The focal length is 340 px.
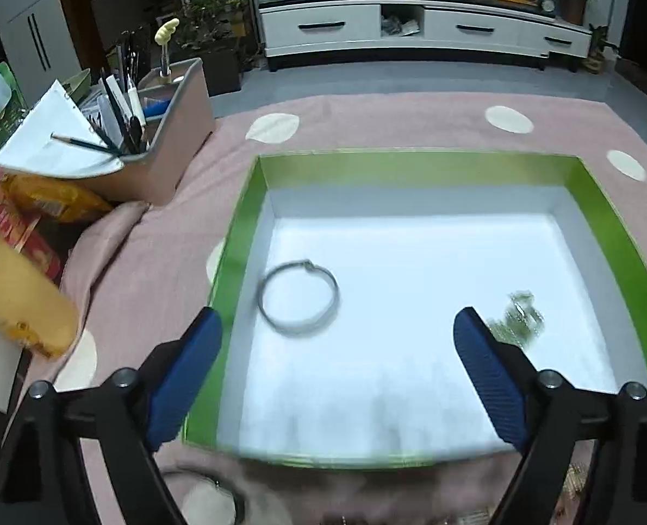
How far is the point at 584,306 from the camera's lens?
0.210 m

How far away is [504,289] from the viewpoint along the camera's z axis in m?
0.233

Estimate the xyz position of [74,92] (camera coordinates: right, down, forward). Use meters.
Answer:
(-0.329, -0.205, 0.300)

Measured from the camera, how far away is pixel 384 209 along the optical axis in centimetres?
27.8

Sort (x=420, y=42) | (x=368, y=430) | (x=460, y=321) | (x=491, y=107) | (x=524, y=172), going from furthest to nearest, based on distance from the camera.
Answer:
(x=420, y=42), (x=491, y=107), (x=524, y=172), (x=368, y=430), (x=460, y=321)

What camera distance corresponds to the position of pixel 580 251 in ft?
0.739

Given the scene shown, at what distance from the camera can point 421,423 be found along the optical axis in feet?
0.609

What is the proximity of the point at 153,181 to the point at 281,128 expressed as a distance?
173 mm

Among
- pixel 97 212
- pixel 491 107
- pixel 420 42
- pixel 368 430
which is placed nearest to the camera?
pixel 368 430

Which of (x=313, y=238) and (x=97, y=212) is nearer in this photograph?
(x=313, y=238)

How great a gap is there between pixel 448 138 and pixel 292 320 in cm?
28.1

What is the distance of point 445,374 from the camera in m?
0.203

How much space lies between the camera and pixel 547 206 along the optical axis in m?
0.262

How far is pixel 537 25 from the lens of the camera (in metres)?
1.244

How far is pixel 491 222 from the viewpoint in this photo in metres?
0.272

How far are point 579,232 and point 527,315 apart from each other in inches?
3.73

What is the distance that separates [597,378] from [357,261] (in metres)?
0.216

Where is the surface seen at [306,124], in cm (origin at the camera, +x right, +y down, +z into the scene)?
(-2.2, -17.3, 39.3)

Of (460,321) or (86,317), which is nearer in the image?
(460,321)

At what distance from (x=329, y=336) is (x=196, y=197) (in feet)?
0.683

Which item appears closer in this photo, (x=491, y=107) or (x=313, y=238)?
(x=313, y=238)

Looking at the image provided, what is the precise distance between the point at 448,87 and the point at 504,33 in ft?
1.943

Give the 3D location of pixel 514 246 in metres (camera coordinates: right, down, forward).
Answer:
(0.164, -0.010, 0.255)
